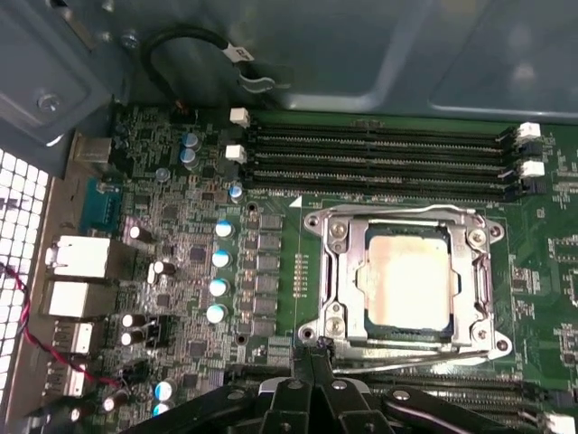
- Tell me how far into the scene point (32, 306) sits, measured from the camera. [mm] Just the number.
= 147
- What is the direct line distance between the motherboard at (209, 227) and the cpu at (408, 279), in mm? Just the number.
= 104
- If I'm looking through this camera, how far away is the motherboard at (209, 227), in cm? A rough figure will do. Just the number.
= 19
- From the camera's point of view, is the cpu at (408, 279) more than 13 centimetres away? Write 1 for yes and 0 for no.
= 1
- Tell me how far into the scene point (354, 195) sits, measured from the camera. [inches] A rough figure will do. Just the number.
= 7
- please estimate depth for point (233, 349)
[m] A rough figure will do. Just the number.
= 0.17
